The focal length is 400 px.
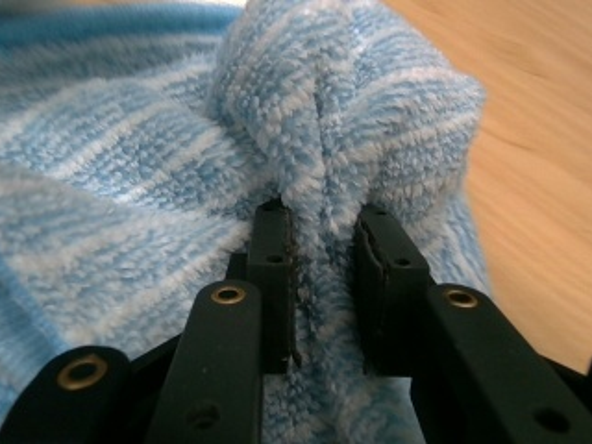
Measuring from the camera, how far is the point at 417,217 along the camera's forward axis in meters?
0.118

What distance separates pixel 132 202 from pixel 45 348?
45mm

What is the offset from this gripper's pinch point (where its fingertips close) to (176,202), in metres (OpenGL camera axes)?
(-0.041, 0.012, -0.004)

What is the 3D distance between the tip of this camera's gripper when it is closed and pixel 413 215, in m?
0.029

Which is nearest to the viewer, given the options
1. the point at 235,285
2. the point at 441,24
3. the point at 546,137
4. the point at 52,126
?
the point at 235,285

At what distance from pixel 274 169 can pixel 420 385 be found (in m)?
0.063

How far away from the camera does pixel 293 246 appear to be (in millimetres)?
95

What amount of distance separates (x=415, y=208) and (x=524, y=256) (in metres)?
0.066

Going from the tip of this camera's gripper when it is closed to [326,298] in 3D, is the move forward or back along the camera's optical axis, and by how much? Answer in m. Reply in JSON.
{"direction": "back", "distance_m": 0.018}

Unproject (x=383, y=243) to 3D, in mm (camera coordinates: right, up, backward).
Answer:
(18, -4, -84)

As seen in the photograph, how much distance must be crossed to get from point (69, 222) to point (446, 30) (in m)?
0.214

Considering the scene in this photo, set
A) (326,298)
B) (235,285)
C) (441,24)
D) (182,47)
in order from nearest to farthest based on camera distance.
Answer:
(235,285)
(326,298)
(182,47)
(441,24)

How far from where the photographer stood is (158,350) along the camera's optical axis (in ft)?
0.222

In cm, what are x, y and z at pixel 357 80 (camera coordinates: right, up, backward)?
(1.8, 4.2, -12.0)

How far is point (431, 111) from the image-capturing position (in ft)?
0.366

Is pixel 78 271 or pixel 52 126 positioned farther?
pixel 52 126

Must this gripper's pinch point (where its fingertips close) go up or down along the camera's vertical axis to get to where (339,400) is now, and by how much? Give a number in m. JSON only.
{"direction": "down", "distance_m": 0.032}

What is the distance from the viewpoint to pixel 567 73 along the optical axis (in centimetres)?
22.9

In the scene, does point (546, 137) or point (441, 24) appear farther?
point (441, 24)

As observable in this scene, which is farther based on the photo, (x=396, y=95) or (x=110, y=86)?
(x=110, y=86)

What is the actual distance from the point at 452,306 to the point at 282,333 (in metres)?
0.031

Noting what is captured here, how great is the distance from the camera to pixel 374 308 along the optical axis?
0.265 ft

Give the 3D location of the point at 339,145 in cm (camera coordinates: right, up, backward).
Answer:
(1.1, 2.0, -10.5)

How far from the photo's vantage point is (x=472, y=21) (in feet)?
0.770

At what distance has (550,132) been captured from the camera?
0.197 metres

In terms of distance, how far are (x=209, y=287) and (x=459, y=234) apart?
86 millimetres

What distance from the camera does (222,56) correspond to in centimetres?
13.7
